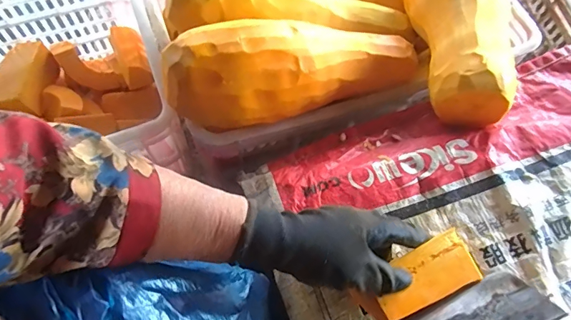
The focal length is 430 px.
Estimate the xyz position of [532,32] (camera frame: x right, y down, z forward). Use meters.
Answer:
(0.346, -0.179, 0.602)

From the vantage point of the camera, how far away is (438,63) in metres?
0.497

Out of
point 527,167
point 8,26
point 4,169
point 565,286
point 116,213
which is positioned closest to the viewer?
point 4,169

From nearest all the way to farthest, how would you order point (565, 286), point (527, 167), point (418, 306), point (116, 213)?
point (116, 213)
point (418, 306)
point (565, 286)
point (527, 167)

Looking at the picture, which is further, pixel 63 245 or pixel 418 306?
pixel 418 306

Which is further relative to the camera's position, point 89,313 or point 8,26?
point 8,26

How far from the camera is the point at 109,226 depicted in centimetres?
28.3

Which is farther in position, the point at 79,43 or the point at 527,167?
the point at 79,43

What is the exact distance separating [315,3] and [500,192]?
31.3 centimetres

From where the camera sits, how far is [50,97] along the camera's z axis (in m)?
0.769

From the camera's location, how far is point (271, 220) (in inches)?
13.10

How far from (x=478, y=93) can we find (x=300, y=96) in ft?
0.634

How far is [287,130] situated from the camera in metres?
0.531

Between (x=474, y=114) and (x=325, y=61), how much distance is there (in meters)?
0.182

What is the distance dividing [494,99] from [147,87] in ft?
1.814

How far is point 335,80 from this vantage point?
0.504m

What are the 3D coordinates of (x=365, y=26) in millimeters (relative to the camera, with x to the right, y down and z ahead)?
(109, -182, 582)

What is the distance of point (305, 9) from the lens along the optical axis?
1.761ft

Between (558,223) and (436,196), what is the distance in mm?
124

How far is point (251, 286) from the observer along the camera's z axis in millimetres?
390

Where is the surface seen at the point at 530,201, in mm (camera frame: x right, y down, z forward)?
(257, 44, 451)

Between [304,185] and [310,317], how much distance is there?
0.441 ft

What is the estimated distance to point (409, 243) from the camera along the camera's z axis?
1.267 ft
